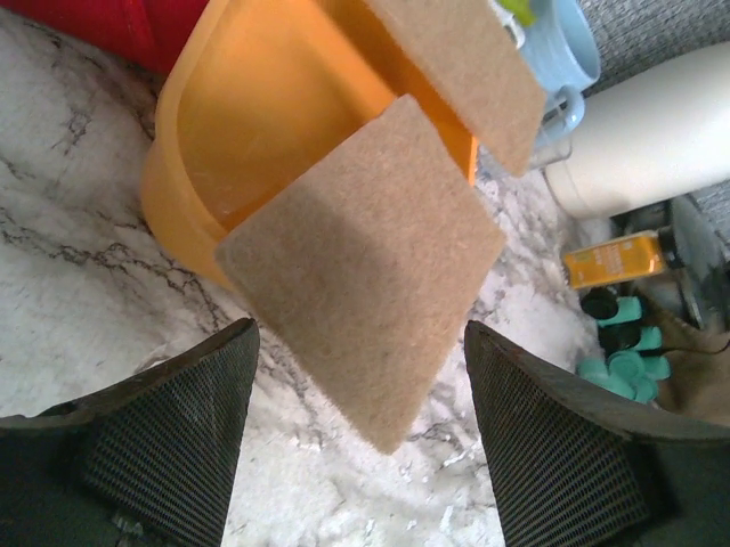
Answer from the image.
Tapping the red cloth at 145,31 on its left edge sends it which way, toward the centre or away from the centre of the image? toward the centre
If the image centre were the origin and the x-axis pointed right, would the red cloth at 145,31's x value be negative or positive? negative
